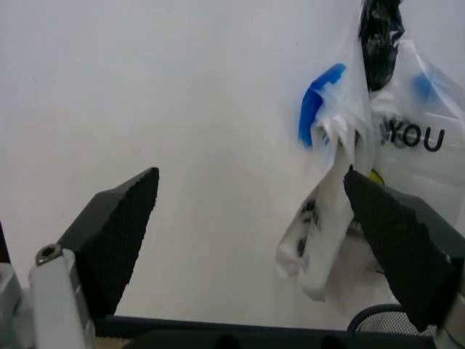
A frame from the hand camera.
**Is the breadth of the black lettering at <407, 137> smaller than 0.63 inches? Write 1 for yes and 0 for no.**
0

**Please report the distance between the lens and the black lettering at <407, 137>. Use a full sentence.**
The black lettering at <407, 137> lies at roughly 42.7 centimeters from the camera.

